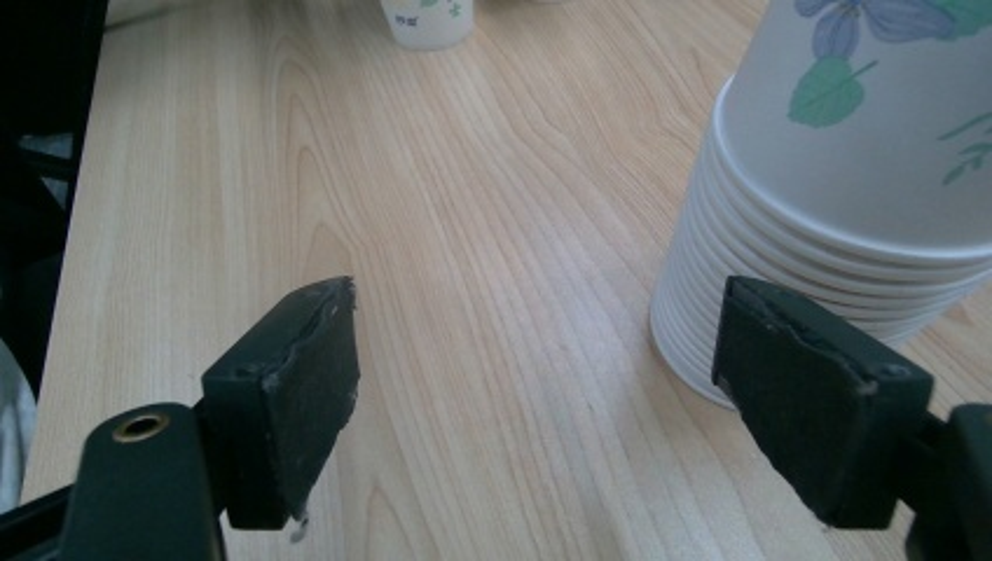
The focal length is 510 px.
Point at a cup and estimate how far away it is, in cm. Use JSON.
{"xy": [431, 24], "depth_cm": 30.3}
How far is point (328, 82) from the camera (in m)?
0.307
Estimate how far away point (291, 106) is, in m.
0.298
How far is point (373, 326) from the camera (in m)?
0.211
